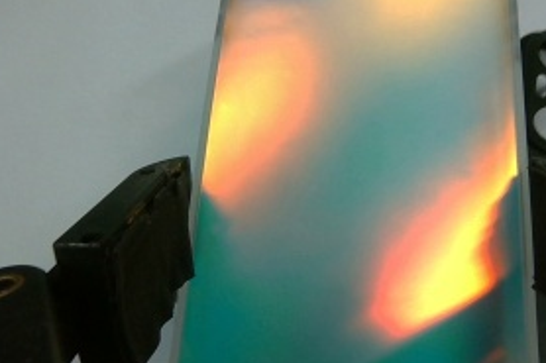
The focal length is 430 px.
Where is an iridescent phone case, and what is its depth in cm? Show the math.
Location: (358, 297)
Edges: (203, 168), (517, 168)
Span in pixels = 517 − 203 = 314 px
Real span ≈ 6.4 cm
Distance from the camera = focal length × real span ÷ span in pixels = 430 × 6.4 ÷ 314 = 8.8 cm
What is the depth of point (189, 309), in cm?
8.6
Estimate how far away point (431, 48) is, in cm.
9.0
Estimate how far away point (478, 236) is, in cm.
8.1
